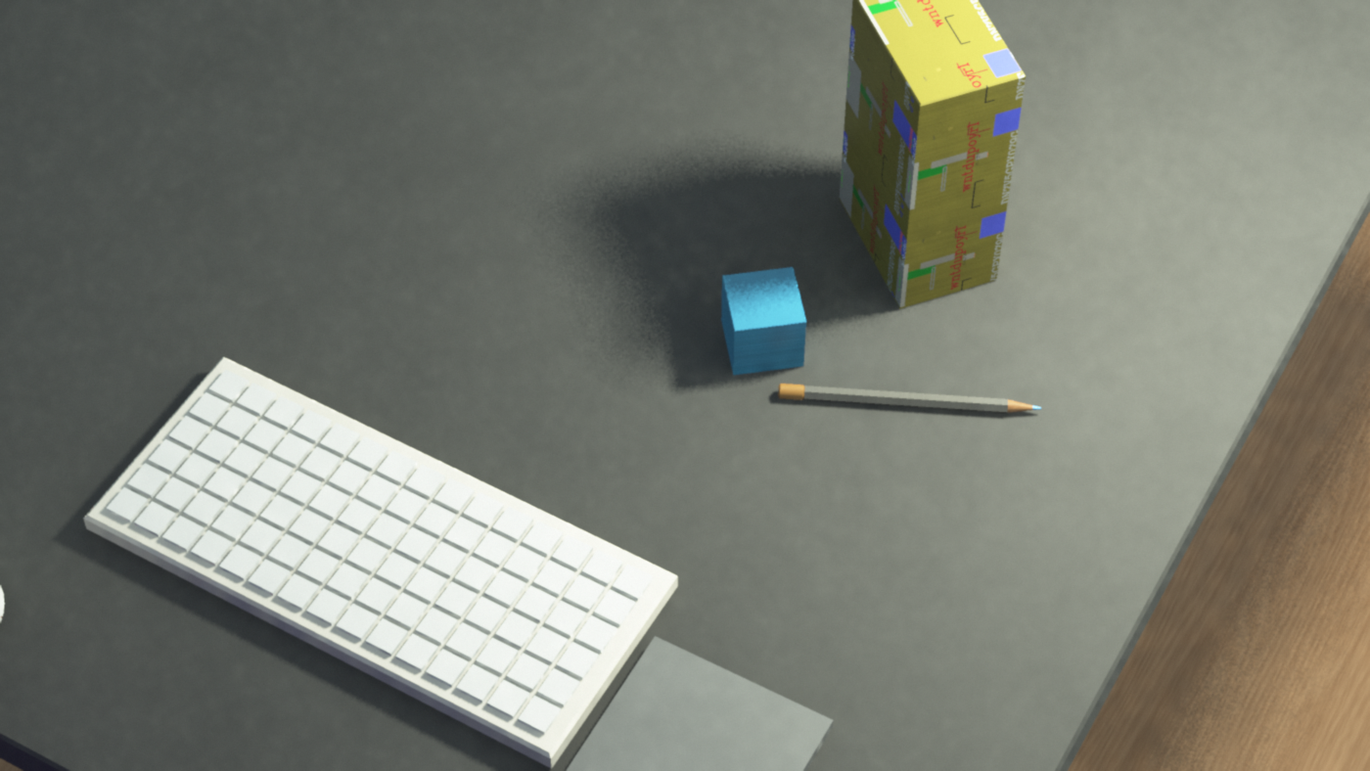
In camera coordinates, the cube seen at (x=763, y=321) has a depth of 1.54 meters.
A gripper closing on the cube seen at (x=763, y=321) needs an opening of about 0.05 meters.
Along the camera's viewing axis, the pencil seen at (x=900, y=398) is 1.55 meters out.
